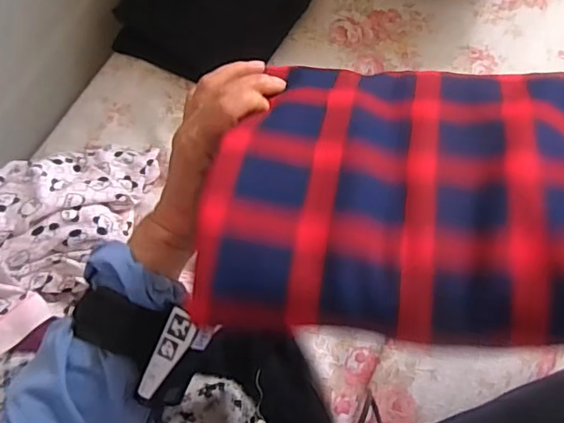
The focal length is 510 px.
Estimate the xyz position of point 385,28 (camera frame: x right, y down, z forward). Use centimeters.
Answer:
(14.6, -25.6, 69.1)

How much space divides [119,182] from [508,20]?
549 mm

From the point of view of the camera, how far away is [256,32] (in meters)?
0.806

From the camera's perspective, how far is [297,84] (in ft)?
1.313

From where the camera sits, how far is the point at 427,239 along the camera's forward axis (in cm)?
28.0

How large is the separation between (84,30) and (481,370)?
664 millimetres

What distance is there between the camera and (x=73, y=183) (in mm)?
613

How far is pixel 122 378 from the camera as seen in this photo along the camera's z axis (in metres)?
0.383

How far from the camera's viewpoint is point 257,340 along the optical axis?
0.547 m

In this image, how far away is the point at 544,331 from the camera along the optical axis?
0.838ft

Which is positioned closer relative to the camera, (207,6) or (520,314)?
(520,314)

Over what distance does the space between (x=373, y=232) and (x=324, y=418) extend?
342mm

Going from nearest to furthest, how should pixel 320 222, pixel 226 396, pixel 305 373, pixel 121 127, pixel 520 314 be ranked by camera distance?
pixel 520 314 < pixel 320 222 < pixel 226 396 < pixel 305 373 < pixel 121 127

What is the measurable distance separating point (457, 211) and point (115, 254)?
0.235 metres

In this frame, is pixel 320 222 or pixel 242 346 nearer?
pixel 320 222

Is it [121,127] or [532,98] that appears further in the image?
[121,127]

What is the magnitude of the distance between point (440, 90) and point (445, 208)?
116 mm

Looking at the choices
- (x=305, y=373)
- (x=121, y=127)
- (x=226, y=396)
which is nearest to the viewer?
(x=226, y=396)

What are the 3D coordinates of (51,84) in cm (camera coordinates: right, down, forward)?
(-29.6, -16.8, 72.6)

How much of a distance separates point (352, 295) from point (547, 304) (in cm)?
10.3

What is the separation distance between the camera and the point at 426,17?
2.259 ft

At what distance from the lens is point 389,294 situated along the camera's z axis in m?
0.274

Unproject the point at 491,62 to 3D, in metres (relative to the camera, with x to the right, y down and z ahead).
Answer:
(0.280, -0.199, 0.641)
